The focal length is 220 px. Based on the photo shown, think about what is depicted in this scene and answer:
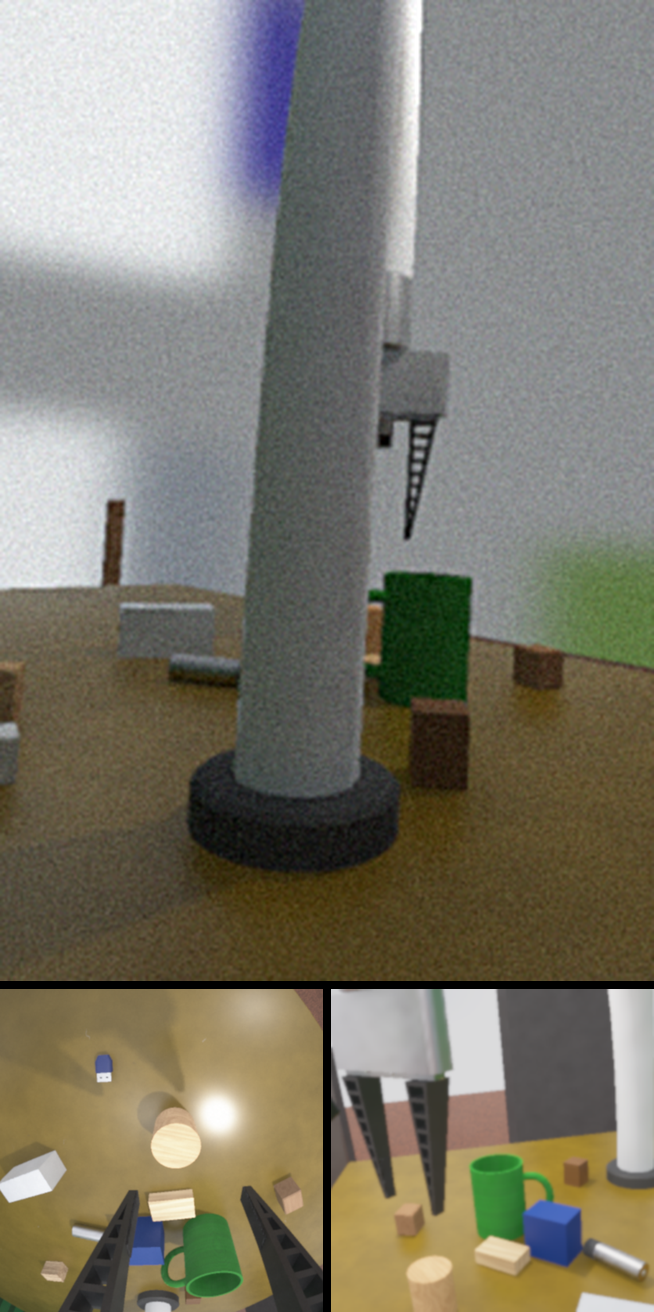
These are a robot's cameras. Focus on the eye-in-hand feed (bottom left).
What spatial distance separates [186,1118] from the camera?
0.642 feet

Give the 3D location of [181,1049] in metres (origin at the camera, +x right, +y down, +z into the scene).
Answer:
(0.019, -0.095, 0.192)

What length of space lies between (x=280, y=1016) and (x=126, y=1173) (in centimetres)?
24.2

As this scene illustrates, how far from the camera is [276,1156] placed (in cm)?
24.1

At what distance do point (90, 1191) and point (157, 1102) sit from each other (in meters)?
0.14

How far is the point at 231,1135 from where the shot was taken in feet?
0.76

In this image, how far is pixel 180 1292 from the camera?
0.39 m

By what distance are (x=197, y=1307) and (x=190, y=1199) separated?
371 millimetres

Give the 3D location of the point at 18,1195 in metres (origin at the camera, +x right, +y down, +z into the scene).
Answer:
(-0.174, 0.056, 0.226)

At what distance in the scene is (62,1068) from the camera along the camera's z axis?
202 mm

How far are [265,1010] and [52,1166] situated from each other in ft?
0.92

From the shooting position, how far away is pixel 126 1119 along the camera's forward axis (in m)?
0.23

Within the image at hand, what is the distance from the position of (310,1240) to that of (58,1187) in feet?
1.41

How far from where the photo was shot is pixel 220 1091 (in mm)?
209

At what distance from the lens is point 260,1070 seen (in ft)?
0.65

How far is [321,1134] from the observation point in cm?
22.5

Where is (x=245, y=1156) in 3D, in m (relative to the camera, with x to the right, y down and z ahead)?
(0.097, 0.008, 0.242)
